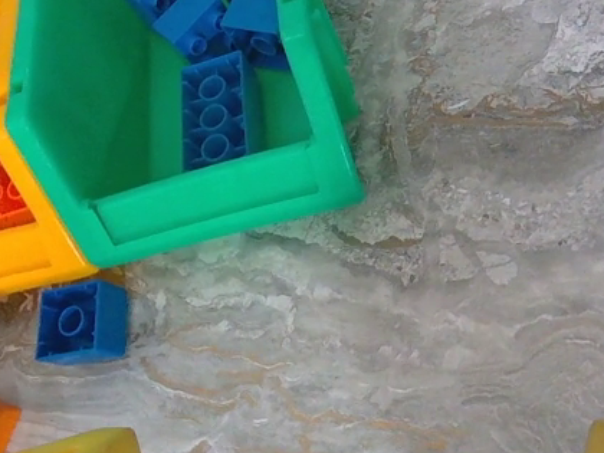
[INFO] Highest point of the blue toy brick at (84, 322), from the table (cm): 2.3
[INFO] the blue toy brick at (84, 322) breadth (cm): 3.7
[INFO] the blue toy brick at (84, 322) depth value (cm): 24.1
